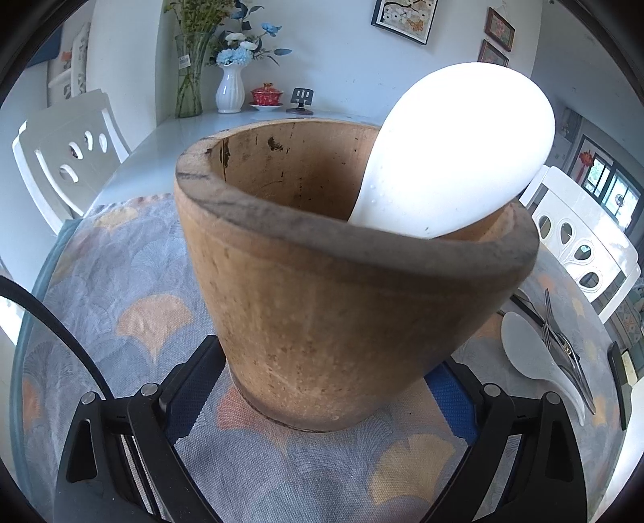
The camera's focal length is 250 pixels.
Give me the depth of the spot at pixel [465, 429]. Answer: 5.6 centimeters
Give me the depth of the wooden holder @ [342, 290]. Answer: 3.0 centimeters
Give me the depth of the spot at pixel [440, 438]. Answer: 11.0 centimeters
Give me the depth of the spot at pixel [399, 469]. Answer: 9.6 centimeters
Give me the depth of the spot at pixel [228, 400]. Answer: 11.3 centimeters
Give me the depth of the spot at pixel [506, 311]. Answer: 19.6 centimeters
I'd like the distance from the camera to the spot at pixel [142, 378]. Answer: 10.6 centimeters
